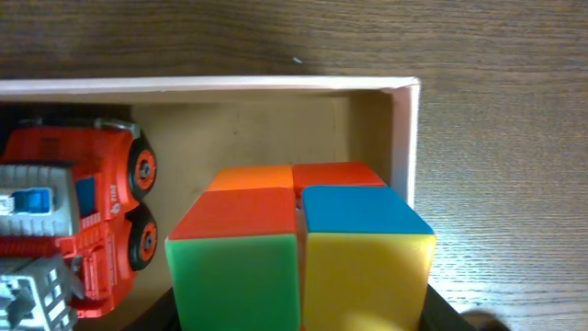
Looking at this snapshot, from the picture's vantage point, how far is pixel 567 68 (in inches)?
7.73

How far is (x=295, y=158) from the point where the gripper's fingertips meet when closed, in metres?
0.10

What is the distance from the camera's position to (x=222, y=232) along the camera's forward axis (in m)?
0.06

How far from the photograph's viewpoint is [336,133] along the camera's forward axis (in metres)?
0.19

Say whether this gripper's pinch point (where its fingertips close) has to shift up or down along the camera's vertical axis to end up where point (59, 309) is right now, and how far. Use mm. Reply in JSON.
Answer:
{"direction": "down", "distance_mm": 26}

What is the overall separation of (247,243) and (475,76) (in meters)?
0.20

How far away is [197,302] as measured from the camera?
6.5 centimetres

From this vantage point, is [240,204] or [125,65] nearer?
[240,204]

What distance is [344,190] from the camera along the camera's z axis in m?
0.08

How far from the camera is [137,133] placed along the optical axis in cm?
16.9

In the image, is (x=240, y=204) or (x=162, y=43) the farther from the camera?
(x=162, y=43)

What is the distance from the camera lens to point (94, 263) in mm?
143

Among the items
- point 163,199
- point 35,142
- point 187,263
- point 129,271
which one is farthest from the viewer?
point 163,199

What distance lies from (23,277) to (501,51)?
276mm

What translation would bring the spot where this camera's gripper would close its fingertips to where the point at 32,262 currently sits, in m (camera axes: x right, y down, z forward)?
(-0.104, 0.005, 0.024)

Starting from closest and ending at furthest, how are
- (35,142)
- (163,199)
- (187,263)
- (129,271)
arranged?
(187,263) → (35,142) → (129,271) → (163,199)

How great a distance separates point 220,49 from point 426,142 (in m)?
0.14

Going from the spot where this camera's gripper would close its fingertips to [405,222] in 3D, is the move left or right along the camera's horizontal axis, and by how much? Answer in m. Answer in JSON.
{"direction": "right", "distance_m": 0.026}

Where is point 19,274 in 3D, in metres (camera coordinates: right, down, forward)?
(-0.102, 0.042, 0.111)

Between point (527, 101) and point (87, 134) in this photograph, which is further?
point (527, 101)

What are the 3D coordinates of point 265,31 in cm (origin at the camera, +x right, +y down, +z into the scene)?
(-1.5, -8.0, 17.9)

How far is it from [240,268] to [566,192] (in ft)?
0.84

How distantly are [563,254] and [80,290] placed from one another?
312 mm

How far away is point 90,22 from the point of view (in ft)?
0.56

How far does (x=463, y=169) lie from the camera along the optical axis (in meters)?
0.20

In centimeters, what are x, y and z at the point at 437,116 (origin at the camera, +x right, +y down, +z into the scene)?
(9.6, -3.2, 19.5)

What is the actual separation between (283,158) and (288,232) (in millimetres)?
130
